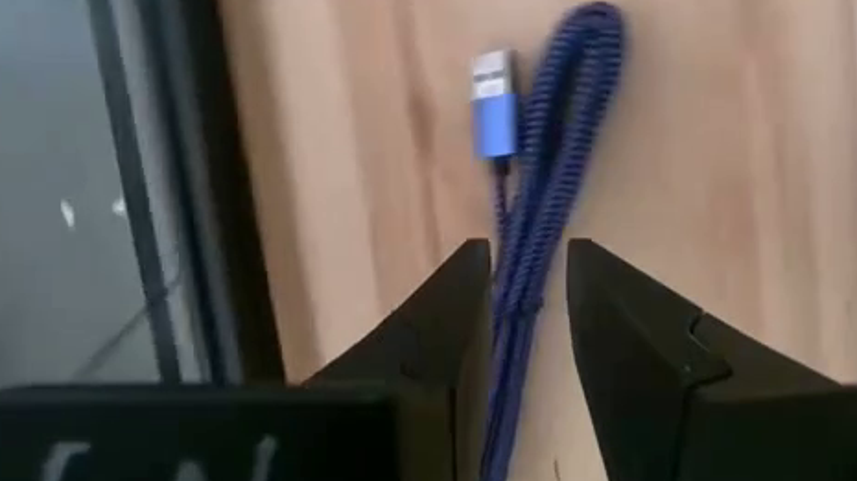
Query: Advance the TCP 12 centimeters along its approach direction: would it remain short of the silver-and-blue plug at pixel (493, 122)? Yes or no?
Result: No.
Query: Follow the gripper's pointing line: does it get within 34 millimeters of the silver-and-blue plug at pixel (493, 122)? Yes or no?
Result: Yes.
